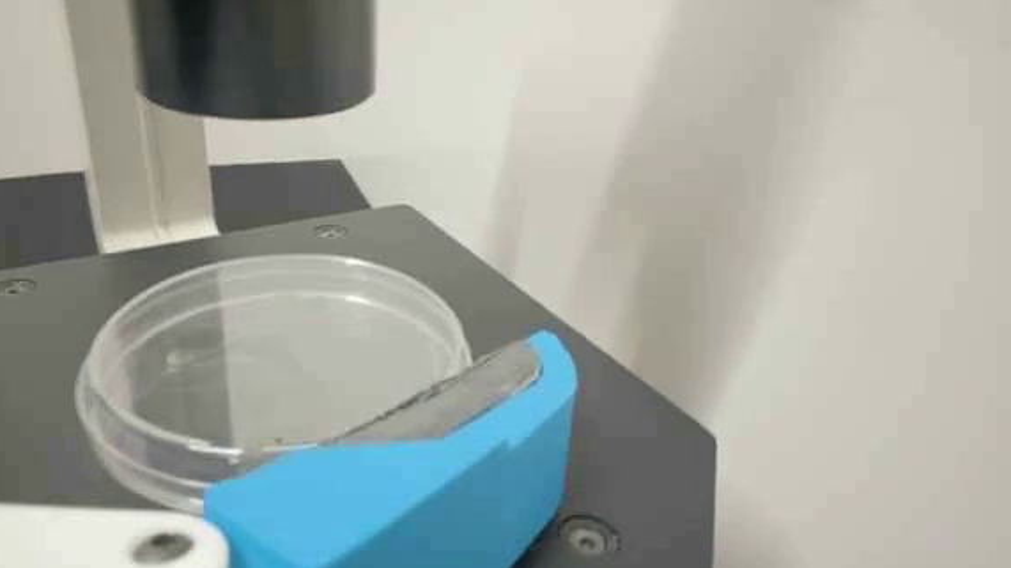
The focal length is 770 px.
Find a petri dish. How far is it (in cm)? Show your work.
Position in the image: (270, 347)
Edge pixels: (90, 443), (409, 277)
Size in the image = sqrt((409 - 90)^2 + (443 - 277)^2) = 360 px
Physical size ≈ 8.4 cm
Distance from the camera = focal length * physical size / size in the image = 770 * 8.4 / 360 = 18.0 cm
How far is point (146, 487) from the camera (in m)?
0.158
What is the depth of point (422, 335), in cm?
19.7
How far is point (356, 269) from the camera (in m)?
0.211
